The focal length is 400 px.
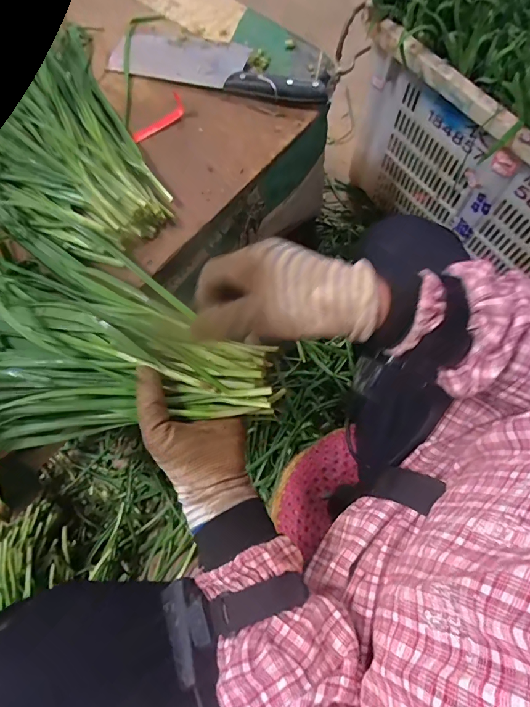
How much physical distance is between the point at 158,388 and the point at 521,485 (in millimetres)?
256

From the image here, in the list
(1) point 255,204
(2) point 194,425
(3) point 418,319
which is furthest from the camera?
(1) point 255,204

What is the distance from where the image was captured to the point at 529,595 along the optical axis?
0.510 ft

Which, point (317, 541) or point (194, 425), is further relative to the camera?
point (317, 541)

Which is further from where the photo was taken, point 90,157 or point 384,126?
point 384,126

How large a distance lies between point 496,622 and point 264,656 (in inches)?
6.33

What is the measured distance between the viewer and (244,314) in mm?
279

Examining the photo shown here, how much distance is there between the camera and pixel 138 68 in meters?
0.492

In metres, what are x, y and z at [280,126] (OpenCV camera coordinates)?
(0.019, -0.267, 0.466)

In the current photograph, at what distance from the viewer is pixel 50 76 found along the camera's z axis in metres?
0.460

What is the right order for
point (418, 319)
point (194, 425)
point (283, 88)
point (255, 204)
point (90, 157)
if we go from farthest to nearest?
1. point (255, 204)
2. point (283, 88)
3. point (90, 157)
4. point (194, 425)
5. point (418, 319)

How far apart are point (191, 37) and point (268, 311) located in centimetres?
45.0

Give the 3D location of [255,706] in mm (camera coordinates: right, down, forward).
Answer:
(-6, 220, 246)

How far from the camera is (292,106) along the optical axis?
46.7cm

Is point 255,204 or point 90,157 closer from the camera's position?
point 90,157

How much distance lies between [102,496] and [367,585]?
52.7 centimetres

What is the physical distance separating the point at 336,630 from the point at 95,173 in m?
0.447

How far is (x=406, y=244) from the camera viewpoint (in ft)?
1.530

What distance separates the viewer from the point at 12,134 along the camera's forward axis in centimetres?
42.3

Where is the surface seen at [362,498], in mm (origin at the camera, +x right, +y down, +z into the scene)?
(90, 135, 369)

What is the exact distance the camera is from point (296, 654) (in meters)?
0.255

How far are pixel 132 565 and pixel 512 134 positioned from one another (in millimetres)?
840

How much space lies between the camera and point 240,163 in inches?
17.87
